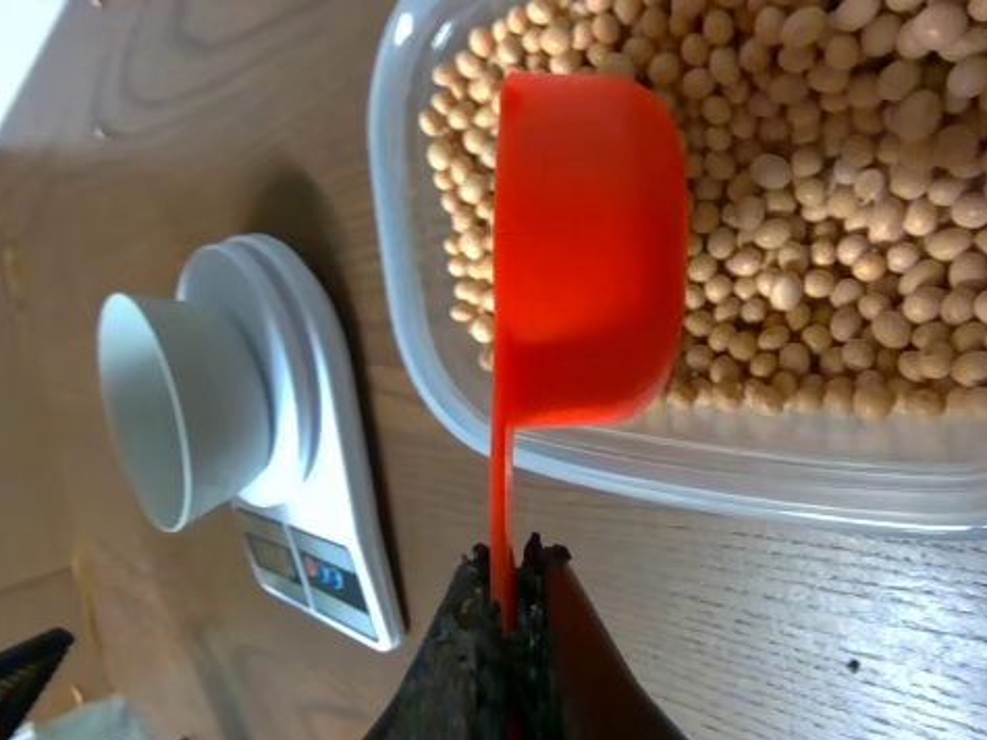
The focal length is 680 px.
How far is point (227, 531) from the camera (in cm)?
50.8
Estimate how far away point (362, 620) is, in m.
0.348
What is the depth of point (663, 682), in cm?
23.3
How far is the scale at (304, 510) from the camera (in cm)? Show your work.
Physical span ≈ 21.8 cm
Edge pixels: (240, 238), (343, 632)
Span in pixels = √((343 − 240)² + (632 − 238)²) = 407 px
Distance from the camera = focal length × physical span ÷ span in pixels = 680 × 21.8 ÷ 407 = 36.4 cm
